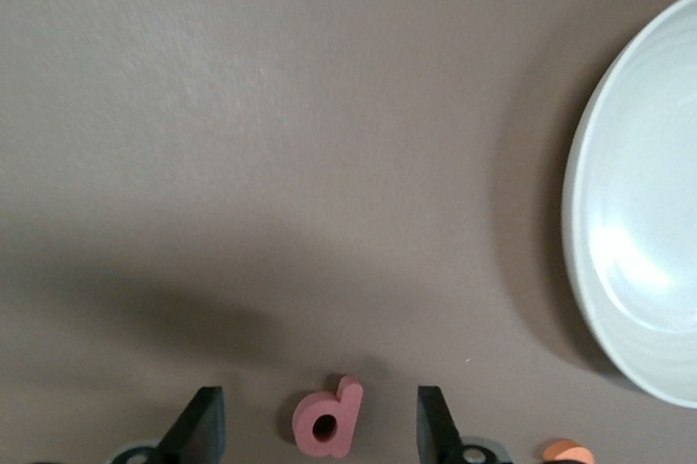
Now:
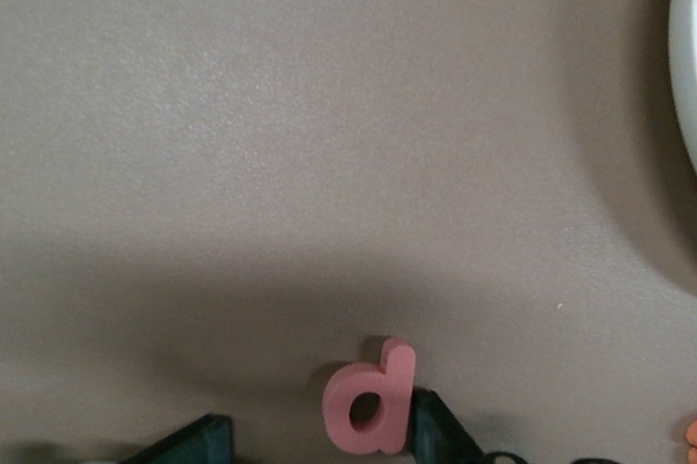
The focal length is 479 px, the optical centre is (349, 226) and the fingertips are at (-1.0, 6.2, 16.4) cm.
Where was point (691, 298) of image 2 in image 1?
[558, 360]
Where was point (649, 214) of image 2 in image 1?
[537, 300]
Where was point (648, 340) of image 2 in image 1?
[526, 387]
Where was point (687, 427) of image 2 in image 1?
[544, 449]
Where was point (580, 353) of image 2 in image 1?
[478, 394]
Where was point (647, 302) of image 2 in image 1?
[528, 359]
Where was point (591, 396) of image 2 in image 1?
[482, 424]
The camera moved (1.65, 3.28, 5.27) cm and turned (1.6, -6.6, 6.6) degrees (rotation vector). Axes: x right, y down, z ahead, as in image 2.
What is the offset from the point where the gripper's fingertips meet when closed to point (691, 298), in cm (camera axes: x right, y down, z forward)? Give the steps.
Same point in image 1: (558, 360)
Lens distortion: small
With the camera's turn undone = (558, 360) rotated by (-1.6, 6.6, -6.6) degrees = (646, 353)
Disparity in y = 353 - 298 = 55 px
Pixels from centre = 353 - 226 = 127 px
Depth = (focal length * move down - pixels from centre * move ahead) / disparity = (479 * 3.28 - 127 * 5.27) / 55 = (1571.12 - 669.29) / 55 = 901.83 / 55 = 16.4 cm
Right of the camera = (x - centre x) * depth / focal length = (691 - 349) * 16.4 / 479 = 11.7 cm
Down from the camera = (y - centre y) * depth / focal length = (298 - 226) * 16.4 / 479 = 2.5 cm
Offset = (right, down, depth) - fingertips = (11.7, 2.5, 16.4) - (-1.0, 6.2, 16.4) = (12.7, -3.7, 0.0) cm
Between the fingers? no
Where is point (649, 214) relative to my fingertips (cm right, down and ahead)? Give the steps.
Same point in image 1: (537, 300)
Lens distortion: small
With the camera's turn undone = (537, 300) rotated by (-1.6, 6.6, -6.6) degrees = (614, 291)
Disparity in y = 291 - 214 = 77 px
Pixels from centre = 291 - 226 = 65 px
Depth = (focal length * move down - pixels from centre * move ahead) / disparity = (479 * 3.28 - 65 * 5.27) / 77 = (1571.12 - 342.55) / 77 = 1228.57 / 77 = 16.0 cm
Right of the camera = (x - centre x) * depth / focal length = (649 - 349) * 16.0 / 479 = 10.0 cm
Down from the camera = (y - centre y) * depth / focal length = (214 - 226) * 16.0 / 479 = -0.4 cm
Offset = (right, down, depth) - fingertips = (10.0, -0.4, 16.0) - (-1.0, 6.2, 16.4) = (11.0, -6.6, -0.4) cm
Between the fingers? no
